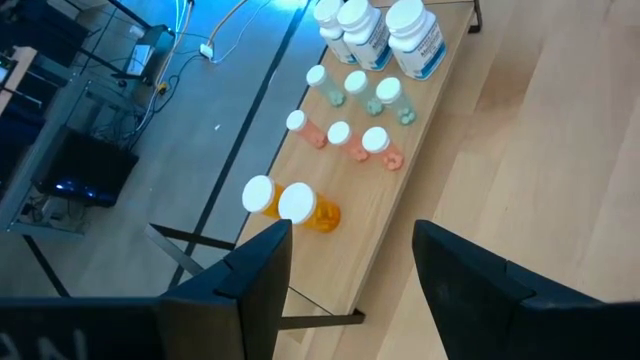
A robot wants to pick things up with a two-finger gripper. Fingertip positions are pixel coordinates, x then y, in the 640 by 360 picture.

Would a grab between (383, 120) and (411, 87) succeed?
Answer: Yes

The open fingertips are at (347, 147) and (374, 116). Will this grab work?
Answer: No

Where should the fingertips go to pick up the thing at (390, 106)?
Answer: [[378, 115], [416, 90]]

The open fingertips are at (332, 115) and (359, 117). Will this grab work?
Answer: No

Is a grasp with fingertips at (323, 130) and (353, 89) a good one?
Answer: No

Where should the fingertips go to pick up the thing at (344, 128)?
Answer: [[336, 159], [364, 129]]

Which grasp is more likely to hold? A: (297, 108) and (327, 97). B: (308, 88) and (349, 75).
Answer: B

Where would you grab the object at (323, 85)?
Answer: [[314, 100], [341, 74]]

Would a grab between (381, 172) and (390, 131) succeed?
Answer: Yes

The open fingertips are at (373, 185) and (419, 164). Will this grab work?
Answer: No

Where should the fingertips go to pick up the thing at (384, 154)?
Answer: [[367, 166], [402, 136]]

